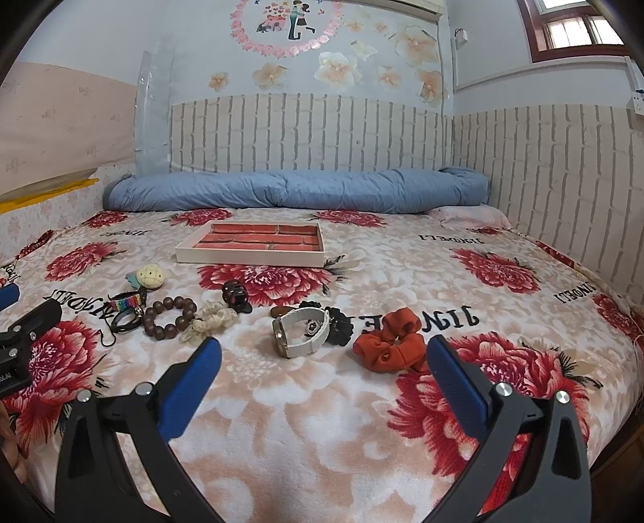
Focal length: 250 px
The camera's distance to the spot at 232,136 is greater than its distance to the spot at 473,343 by 97.6 cm.
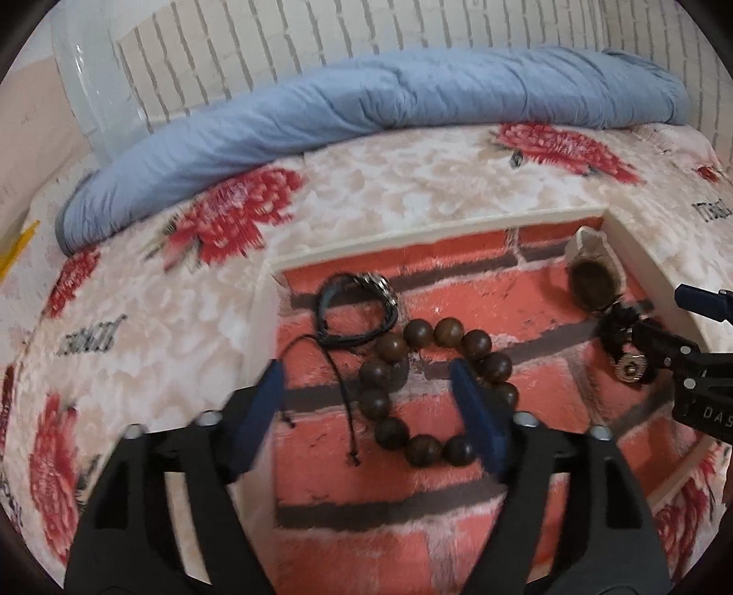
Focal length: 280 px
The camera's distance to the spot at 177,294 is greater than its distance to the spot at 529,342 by 10.5 cm.
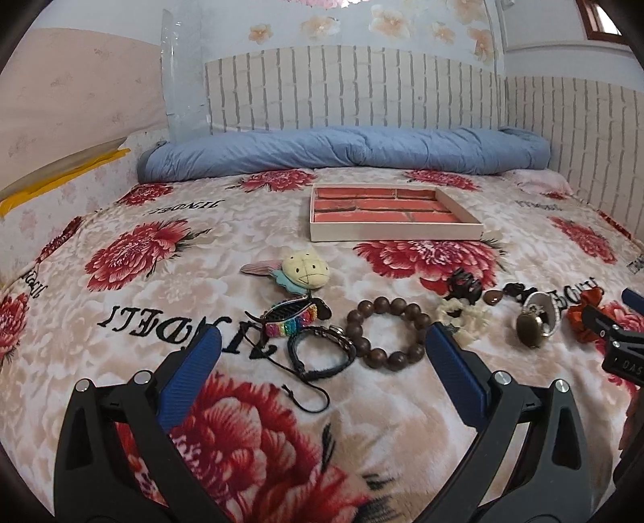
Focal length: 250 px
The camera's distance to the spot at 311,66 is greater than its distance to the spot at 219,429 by 87.7 cm.
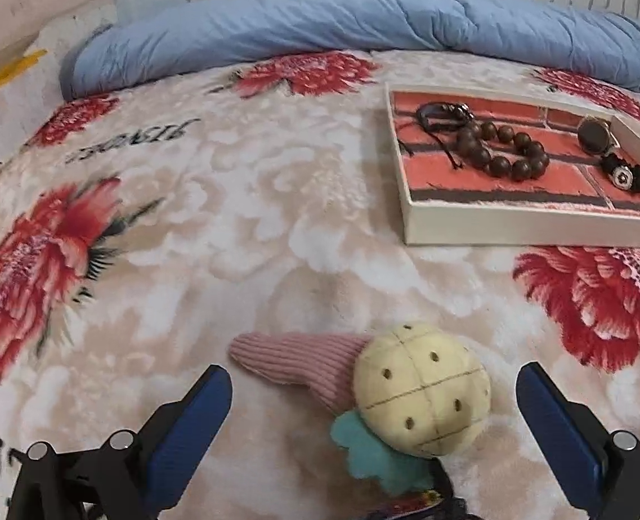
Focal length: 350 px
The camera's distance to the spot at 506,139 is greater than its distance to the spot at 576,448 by 24.8 cm.
